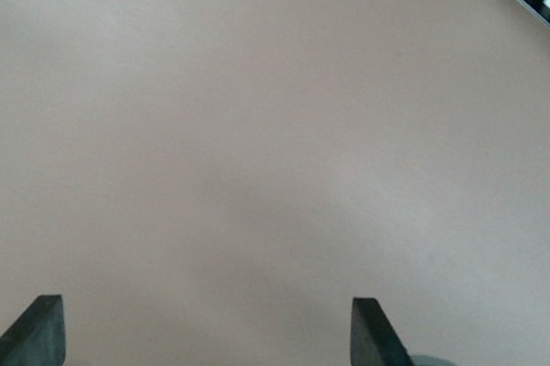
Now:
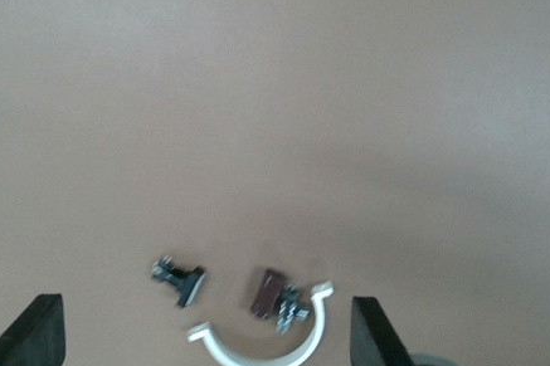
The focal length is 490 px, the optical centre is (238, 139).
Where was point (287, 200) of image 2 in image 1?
[67, 275]
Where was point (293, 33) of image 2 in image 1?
[148, 70]
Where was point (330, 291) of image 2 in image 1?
out of view
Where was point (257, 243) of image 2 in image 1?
[8, 317]
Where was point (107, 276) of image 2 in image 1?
out of view
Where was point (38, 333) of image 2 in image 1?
on the gripper
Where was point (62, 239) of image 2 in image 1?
out of view
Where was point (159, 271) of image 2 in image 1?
out of view
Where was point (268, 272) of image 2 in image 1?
hidden
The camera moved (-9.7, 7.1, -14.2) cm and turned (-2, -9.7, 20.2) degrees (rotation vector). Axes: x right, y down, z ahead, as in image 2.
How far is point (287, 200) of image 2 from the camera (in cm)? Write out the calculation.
In image 1: (67, 275)
Lens distortion: small
Corrected for the turn = (67, 275) rotated by (2, 9.7, -20.2) degrees = (206, 287)
Shift in y = 287 - 200 = 87 px
Pixels from centre = 287 - 139 = 148 px
Depth = (focal length · move down - pixels from centre · move ahead) / shift = (490 · 7.1 - 148 · (-14.2)) / 87 = (3479 - (-2101.6)) / 87 = 5580.6 / 87 = 64.1 cm
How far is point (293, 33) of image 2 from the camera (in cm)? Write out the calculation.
In image 1: (148, 70)
Lens distortion: small
Corrected for the turn = (148, 70) rotated by (2, 9.7, -20.2) degrees = (209, 75)
Shift in x = 209 - 293 = -84 px
Pixels from centre = 209 - 238 = -29 px
Depth = (focal length · move right - pixels from centre · move ahead) / shift = (490 · (-9.7) - (-29) · (-14.2)) / (-84) = (-4753 - 411.8) / (-84) = -5164.8 / (-84) = 61.5 cm
